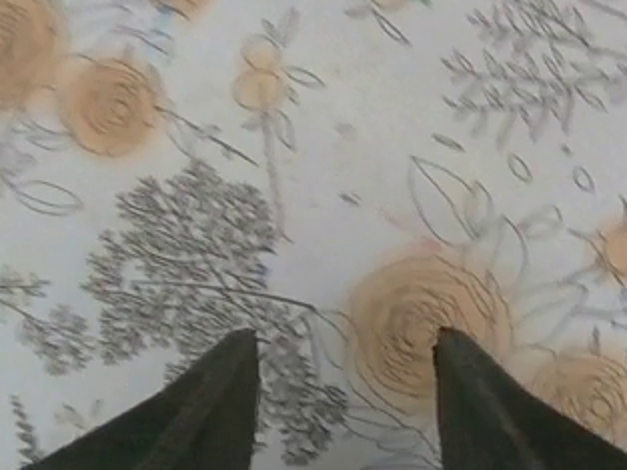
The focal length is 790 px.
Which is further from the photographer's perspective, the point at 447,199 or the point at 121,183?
the point at 121,183

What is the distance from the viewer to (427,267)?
0.637 ft

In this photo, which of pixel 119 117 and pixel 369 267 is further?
pixel 119 117

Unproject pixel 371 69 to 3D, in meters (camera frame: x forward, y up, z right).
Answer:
(0.203, 0.043, 0.015)

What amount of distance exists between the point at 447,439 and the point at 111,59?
0.147 meters

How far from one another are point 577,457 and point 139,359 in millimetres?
146

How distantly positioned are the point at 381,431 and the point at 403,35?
100mm

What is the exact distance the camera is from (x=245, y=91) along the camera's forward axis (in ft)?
0.692

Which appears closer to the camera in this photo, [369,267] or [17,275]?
[369,267]

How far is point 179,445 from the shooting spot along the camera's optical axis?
0.090 metres

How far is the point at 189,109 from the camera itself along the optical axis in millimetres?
214

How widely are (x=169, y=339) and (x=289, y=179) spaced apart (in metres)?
0.053

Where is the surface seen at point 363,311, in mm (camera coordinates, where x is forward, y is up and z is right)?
(197, -19, 13)

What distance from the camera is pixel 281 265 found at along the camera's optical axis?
0.203 m

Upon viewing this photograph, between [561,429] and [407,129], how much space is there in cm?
11.8

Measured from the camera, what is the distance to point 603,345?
0.183 m

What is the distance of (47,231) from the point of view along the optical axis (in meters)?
0.220

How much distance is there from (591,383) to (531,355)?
0.015 m

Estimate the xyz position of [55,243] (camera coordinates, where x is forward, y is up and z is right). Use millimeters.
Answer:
(219, -2, -71)

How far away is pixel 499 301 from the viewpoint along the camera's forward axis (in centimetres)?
18.9

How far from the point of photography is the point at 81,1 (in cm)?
22.6
